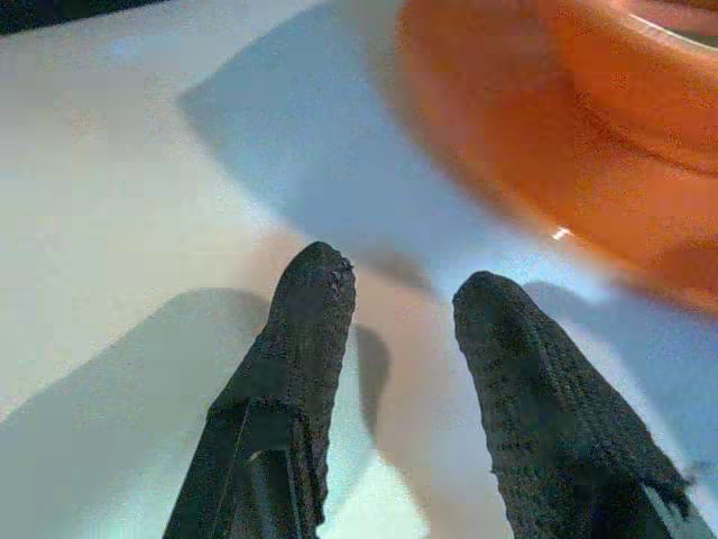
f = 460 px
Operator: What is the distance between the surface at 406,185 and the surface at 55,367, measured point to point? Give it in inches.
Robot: roughly 4.8 in
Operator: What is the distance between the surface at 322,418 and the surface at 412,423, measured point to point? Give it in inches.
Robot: roughly 1.9 in
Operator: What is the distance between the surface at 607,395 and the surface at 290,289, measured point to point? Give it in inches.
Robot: roughly 2.2 in
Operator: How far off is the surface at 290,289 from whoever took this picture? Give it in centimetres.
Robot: Roughly 8.7 cm.
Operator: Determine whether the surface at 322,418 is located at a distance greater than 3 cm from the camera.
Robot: yes
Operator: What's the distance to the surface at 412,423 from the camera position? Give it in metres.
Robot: 0.115 m.
